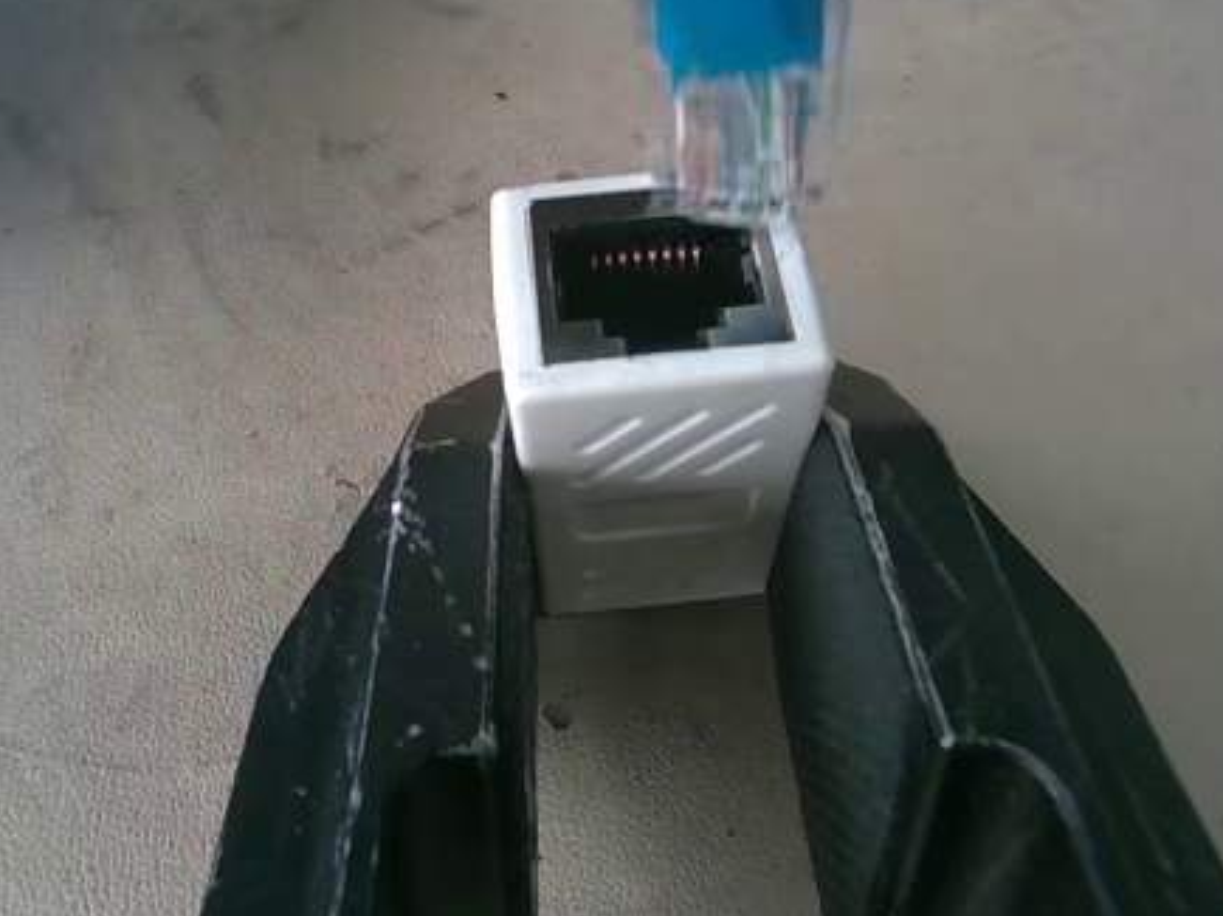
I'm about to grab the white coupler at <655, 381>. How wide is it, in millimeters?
21 mm
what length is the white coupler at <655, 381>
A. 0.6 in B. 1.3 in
B
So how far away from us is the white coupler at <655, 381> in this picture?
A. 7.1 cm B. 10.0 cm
A
